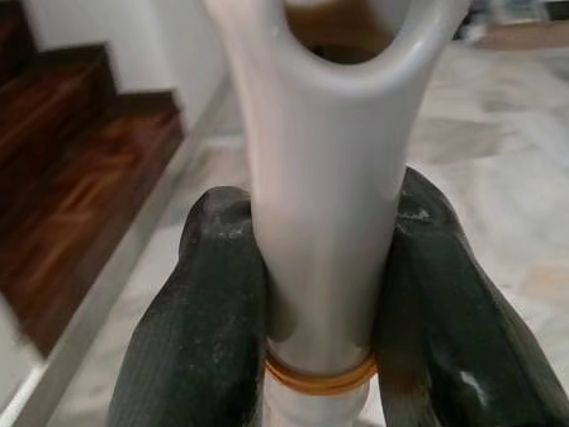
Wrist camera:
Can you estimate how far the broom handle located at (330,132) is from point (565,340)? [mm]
1080 mm or so.
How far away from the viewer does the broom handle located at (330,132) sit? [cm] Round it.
6 cm, roughly.
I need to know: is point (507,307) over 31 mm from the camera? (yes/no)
yes
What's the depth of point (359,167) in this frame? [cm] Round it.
Maybe 6 cm.
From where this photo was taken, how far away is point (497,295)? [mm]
I'd say 71 mm.
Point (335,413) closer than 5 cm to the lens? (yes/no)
no
